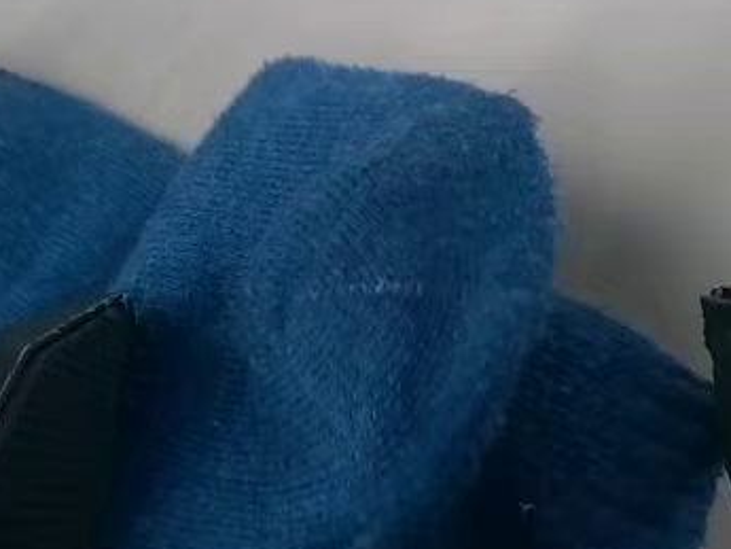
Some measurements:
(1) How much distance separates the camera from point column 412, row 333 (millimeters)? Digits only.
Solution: 80
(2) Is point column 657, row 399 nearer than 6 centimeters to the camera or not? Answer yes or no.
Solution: no
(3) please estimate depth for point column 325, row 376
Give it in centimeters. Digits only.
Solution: 8.2
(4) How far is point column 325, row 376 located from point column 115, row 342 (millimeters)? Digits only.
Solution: 24
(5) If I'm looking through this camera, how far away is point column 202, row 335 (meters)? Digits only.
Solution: 0.093
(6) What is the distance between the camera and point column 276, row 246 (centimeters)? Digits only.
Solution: 9.1
